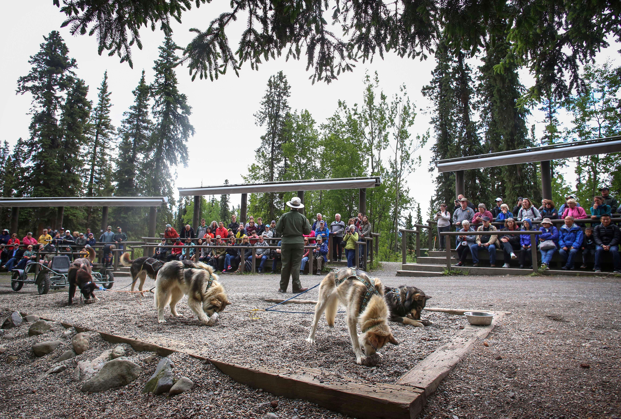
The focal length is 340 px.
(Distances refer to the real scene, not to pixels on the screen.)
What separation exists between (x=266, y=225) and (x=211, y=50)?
11.5 metres

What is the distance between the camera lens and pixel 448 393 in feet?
8.27

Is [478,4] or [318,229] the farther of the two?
[318,229]

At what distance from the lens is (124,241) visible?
1589 cm

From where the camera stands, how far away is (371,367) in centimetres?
303

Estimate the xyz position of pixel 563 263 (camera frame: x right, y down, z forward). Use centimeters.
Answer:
(760, 163, 1013)

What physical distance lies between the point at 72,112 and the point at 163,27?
104ft

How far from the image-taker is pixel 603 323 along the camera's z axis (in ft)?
14.0

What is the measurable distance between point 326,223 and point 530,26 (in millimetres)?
10851

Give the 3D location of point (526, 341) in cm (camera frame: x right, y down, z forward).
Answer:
(233, 142, 363)

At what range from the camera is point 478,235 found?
10977 mm

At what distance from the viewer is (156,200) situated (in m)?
18.5

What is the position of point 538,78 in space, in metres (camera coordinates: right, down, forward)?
(4.18, -2.42, 6.20)

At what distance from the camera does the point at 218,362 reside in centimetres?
305

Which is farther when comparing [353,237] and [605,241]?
[353,237]

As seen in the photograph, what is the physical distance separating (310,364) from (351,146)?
25.1 m

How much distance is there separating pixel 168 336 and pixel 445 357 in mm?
3186

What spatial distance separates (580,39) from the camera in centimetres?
482

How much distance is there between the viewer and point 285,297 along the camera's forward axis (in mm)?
6984

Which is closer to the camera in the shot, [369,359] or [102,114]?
[369,359]

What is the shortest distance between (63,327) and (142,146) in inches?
1175

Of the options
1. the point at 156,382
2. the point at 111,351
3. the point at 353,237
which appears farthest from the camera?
the point at 353,237

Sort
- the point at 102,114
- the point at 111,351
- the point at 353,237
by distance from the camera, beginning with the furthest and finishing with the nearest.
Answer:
the point at 102,114, the point at 353,237, the point at 111,351
